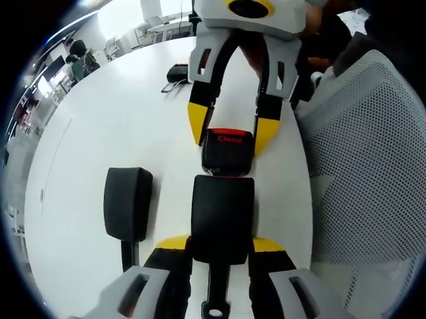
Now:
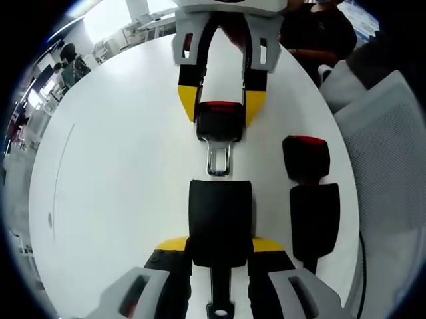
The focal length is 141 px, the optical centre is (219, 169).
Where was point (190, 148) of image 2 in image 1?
[133, 143]
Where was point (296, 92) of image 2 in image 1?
[251, 92]
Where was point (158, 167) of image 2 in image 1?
[111, 156]
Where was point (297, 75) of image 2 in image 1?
hidden
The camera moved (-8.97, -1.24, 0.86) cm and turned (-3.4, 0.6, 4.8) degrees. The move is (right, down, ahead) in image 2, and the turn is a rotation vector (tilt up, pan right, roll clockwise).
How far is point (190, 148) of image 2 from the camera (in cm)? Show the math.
In image 1: (133, 143)
Lens distortion: too large to triangulate
Depth by eye ≈ 15.3 cm
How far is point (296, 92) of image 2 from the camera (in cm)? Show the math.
In image 1: (251, 92)
Lens distortion: too large to triangulate
Depth by eye ≈ 18.2 cm
